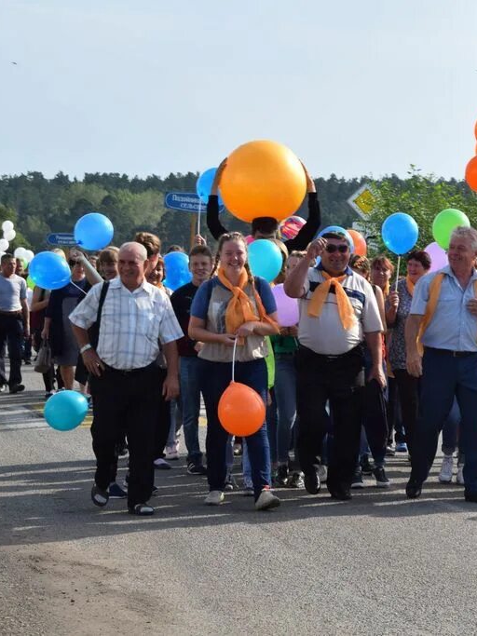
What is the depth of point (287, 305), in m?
9.469
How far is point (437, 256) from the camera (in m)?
13.383
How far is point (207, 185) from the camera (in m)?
12.719
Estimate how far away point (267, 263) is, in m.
9.352
